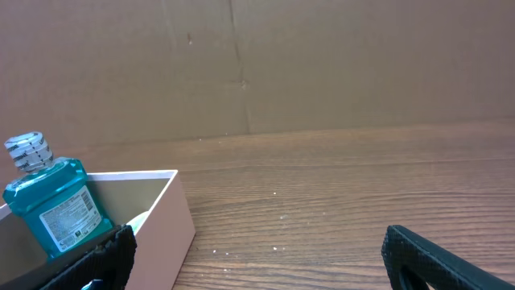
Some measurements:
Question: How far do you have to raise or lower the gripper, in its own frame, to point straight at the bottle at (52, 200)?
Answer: 10.3 cm down

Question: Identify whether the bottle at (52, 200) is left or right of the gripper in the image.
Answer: left

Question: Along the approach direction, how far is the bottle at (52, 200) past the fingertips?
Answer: about 15.8 cm

